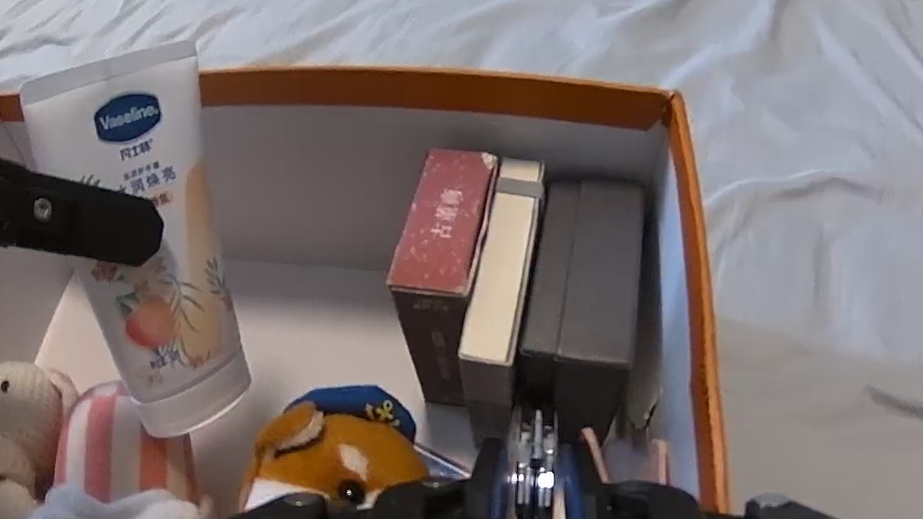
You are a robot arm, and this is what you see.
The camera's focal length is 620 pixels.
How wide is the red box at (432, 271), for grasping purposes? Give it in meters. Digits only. 0.025
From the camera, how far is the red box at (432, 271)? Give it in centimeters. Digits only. 18.1
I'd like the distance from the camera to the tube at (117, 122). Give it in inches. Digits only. 5.0
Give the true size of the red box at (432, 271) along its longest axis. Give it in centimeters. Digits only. 8.4
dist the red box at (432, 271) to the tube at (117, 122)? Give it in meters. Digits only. 0.102
